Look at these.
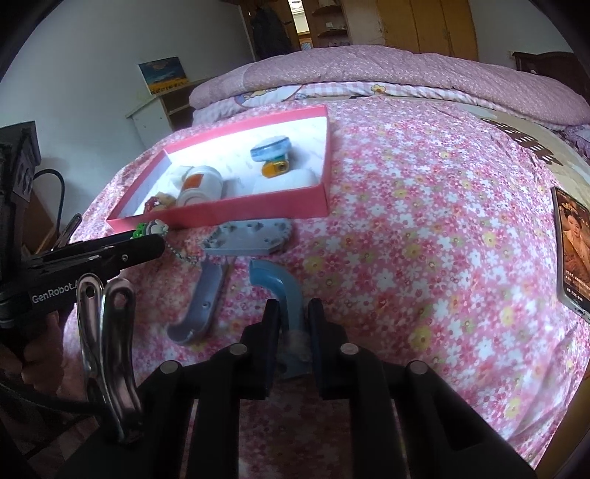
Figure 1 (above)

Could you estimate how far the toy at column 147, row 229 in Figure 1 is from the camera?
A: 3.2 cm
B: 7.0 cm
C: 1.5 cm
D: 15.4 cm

D: 15.4 cm

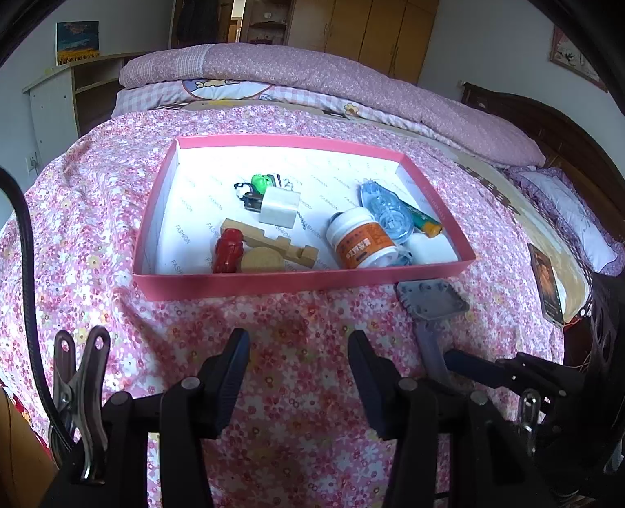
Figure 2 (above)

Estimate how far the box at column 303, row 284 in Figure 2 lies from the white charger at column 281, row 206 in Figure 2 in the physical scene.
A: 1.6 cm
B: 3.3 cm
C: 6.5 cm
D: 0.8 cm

C: 6.5 cm

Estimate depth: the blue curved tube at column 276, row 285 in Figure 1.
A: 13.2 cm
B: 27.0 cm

A: 13.2 cm

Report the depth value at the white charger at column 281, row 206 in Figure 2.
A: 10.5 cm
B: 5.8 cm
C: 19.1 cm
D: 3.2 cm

C: 19.1 cm

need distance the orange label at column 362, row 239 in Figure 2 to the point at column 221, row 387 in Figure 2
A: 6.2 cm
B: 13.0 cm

B: 13.0 cm

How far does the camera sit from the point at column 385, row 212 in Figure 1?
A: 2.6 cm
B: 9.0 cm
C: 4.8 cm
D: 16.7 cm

D: 16.7 cm

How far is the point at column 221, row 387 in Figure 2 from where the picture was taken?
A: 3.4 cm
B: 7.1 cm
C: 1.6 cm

B: 7.1 cm

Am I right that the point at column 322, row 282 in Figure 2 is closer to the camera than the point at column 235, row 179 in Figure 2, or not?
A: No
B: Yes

B: Yes

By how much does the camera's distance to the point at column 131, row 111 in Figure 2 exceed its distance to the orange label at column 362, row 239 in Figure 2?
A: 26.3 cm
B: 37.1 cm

B: 37.1 cm

